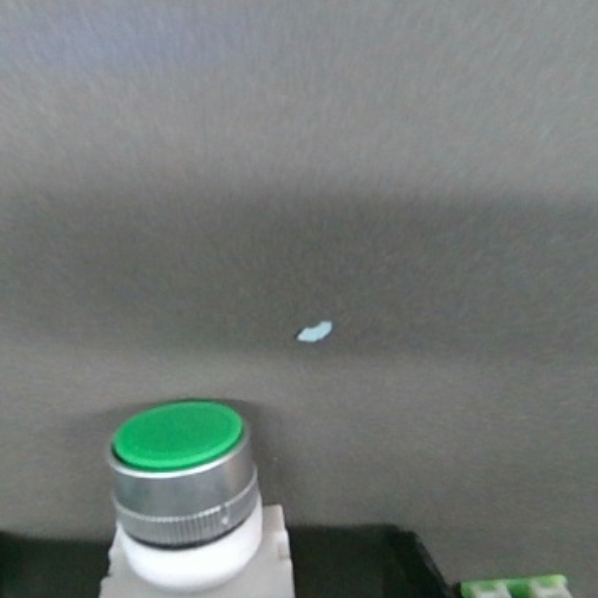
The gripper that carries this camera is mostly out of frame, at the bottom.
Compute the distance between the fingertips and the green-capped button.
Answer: 55 millimeters away.
